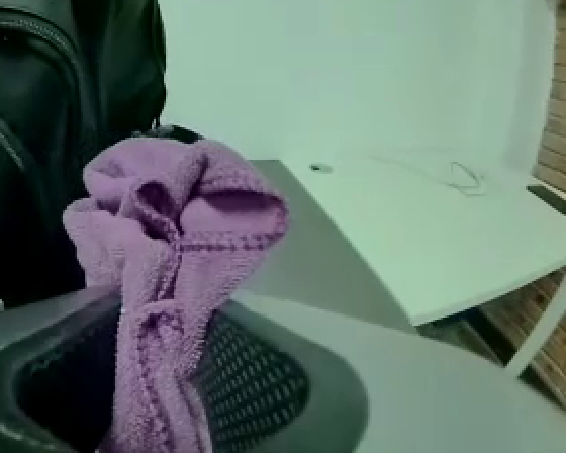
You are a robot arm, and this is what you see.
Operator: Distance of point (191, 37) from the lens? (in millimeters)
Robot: 668
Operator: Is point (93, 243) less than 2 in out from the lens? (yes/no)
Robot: no
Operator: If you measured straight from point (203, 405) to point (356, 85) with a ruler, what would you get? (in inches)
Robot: 36.4
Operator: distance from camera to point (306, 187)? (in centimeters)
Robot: 75.8
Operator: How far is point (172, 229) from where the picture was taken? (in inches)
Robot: 3.8
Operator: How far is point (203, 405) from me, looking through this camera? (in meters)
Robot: 0.104
